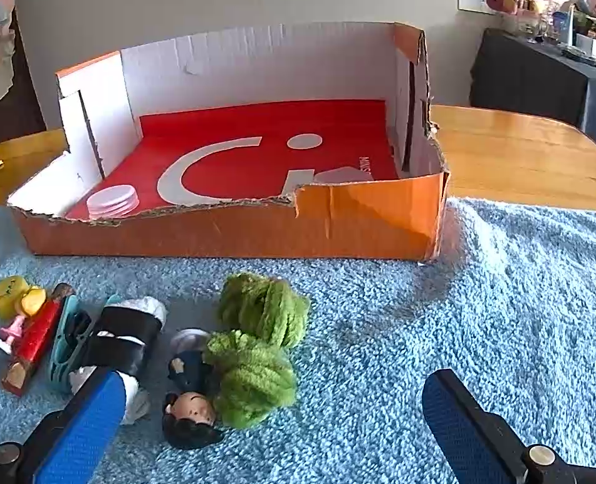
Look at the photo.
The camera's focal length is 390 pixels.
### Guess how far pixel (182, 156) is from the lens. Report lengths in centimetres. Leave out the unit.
35.6

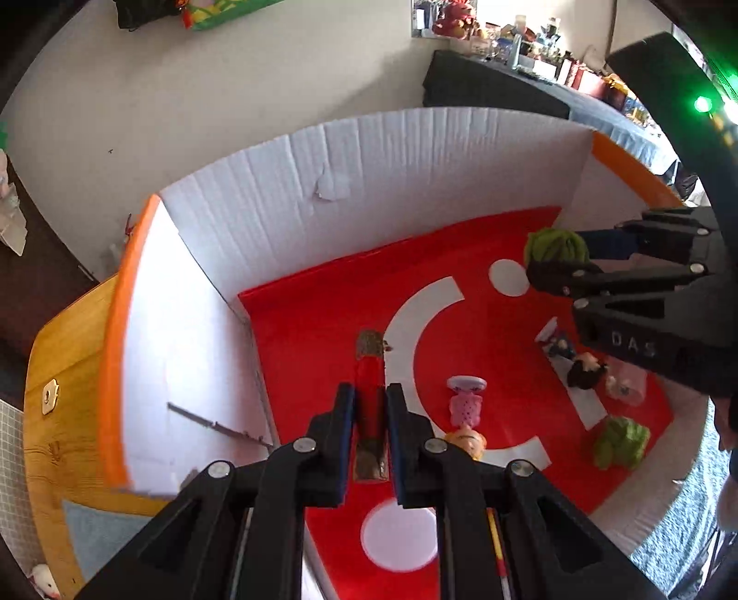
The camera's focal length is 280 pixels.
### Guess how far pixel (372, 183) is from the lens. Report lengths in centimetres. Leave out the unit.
12.9

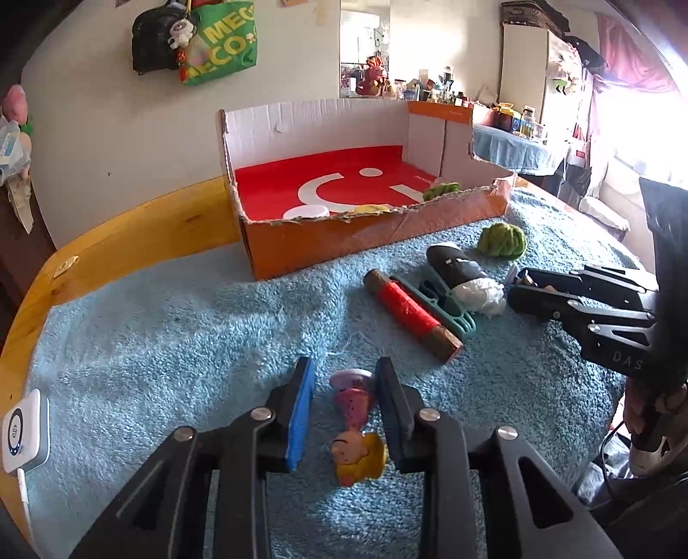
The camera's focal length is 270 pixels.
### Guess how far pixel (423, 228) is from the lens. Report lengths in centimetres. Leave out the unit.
20.2

